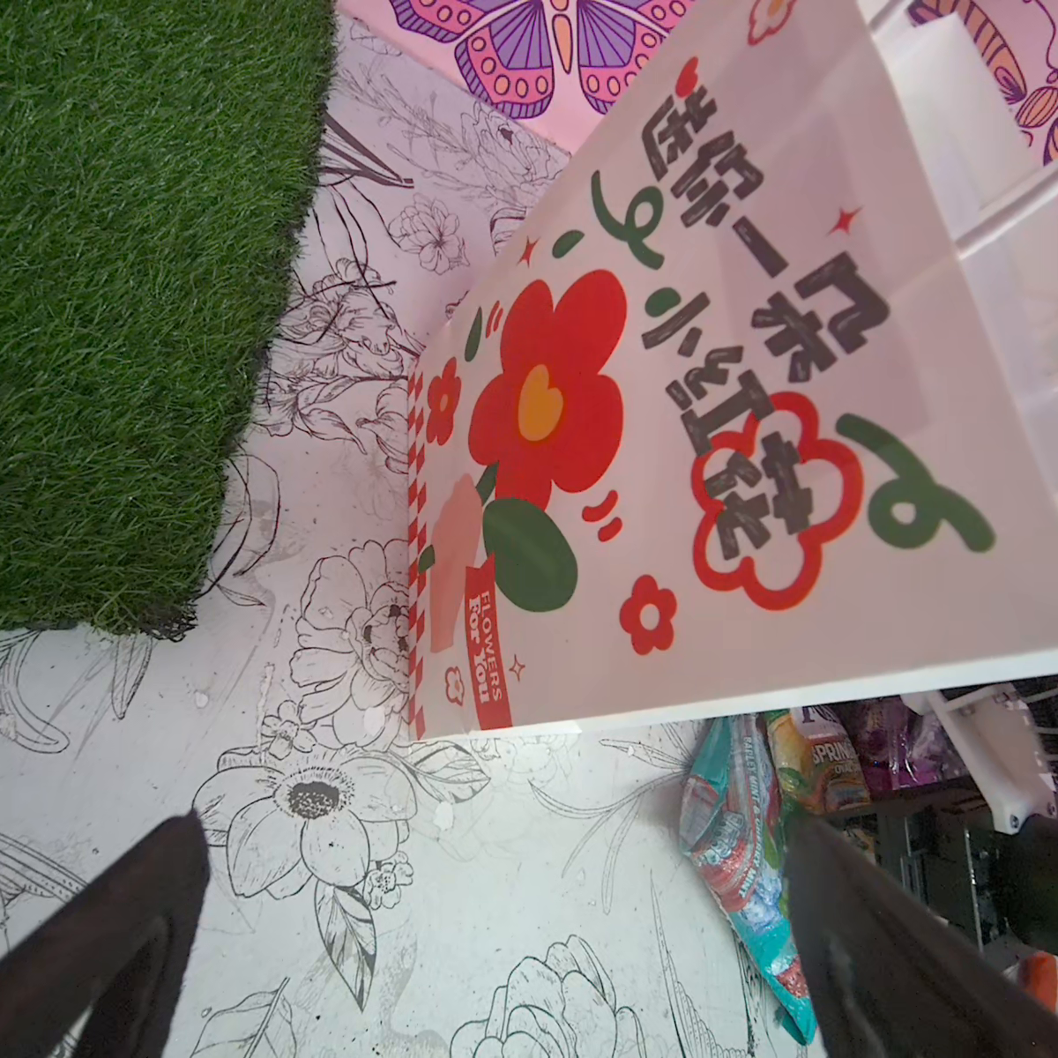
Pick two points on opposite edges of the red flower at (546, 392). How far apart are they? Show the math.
Real span ≈ 8.4 cm
Edge pixels: (542, 507), (550, 293)
Span in the image = √((550 - 542)² + (507 - 293)²) = 214 px
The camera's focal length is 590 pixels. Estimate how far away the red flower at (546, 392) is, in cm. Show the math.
Distance = focal length × real span / span in the image = 590 × 8.4 / 214 = 23.2 cm
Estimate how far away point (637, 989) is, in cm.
31.8
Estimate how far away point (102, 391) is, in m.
0.274
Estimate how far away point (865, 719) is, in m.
0.436
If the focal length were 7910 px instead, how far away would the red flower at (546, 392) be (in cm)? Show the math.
Distance = focal length × real span / span in the image = 7910 × 8.4 / 214 = 310.5 cm
